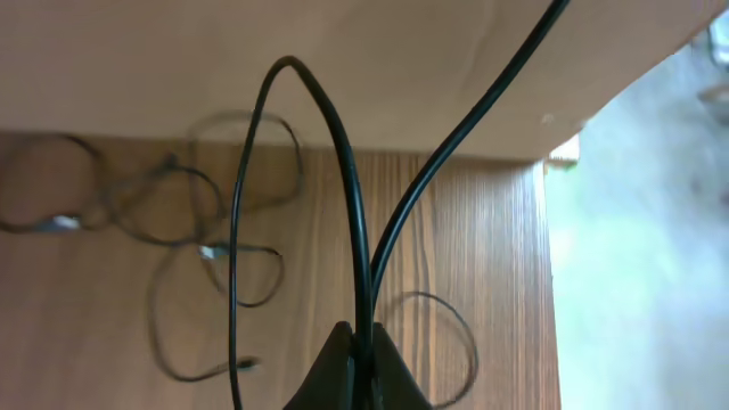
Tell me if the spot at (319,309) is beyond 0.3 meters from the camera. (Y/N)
Y
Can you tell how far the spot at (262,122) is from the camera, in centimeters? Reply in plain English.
Measured from the camera, the spot at (262,122) is 42.0 centimeters away.
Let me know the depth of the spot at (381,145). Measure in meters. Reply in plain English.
Relative to the camera, the spot at (381,145) sits at a depth of 0.462 meters.
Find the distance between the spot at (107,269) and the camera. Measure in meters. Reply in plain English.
From the viewpoint of this photo, the spot at (107,269) is 0.433 meters away.
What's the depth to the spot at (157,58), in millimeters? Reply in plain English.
Along the camera's viewing axis, the spot at (157,58) is 311 millimeters out.
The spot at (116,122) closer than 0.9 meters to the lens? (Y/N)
Y
